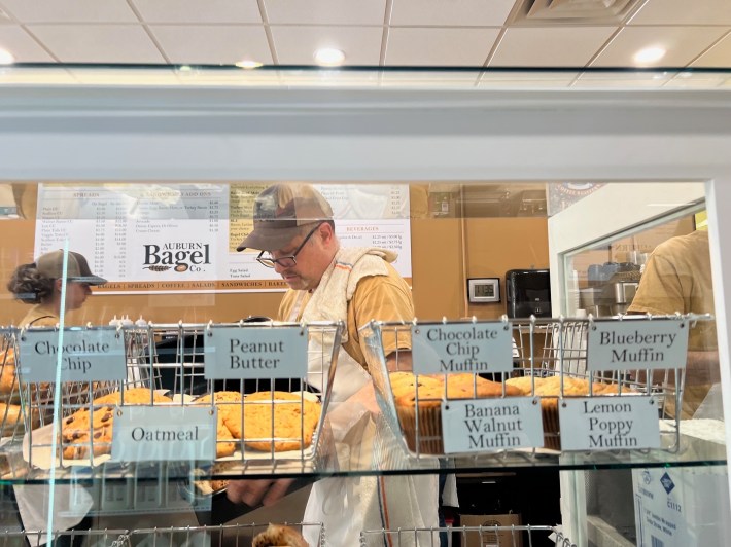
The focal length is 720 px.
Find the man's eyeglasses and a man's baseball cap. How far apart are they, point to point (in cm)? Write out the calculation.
Man's eyeglasses: at (287, 258), depth ≈ 182.4 cm
Man's baseball cap: at (284, 215), depth ≈ 157.5 cm
Difference in the image plane ≈ 9.1 cm
Depth difference = 182.4 − 157.5 = 24.9 cm
Total distance = √(difference in the image plane² + depth difference²) = √(9.1² + 24.9²) = 26.5 cm
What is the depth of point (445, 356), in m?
1.390
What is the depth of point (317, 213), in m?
1.553
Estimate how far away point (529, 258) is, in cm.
171.6
